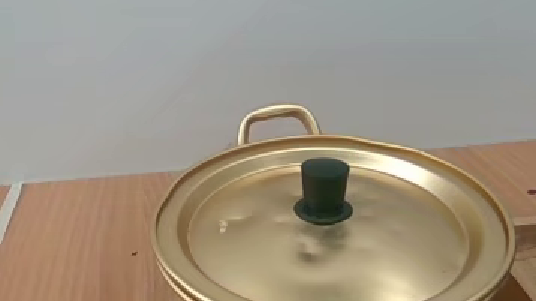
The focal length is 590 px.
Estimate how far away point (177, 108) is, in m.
0.467
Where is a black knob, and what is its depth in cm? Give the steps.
Pixel: (322, 204)
Edge pixels: (324, 157), (324, 223)
Size in pixels = 223 - 157 = 66 px
Real size ≈ 3.1 cm
Depth = focal length * real size / size in pixels = 590 * 3.1 / 66 = 27.7 cm
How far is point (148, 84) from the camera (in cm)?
45.6
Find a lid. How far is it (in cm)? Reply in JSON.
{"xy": [316, 232], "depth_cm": 26.5}
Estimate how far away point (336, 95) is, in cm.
46.6
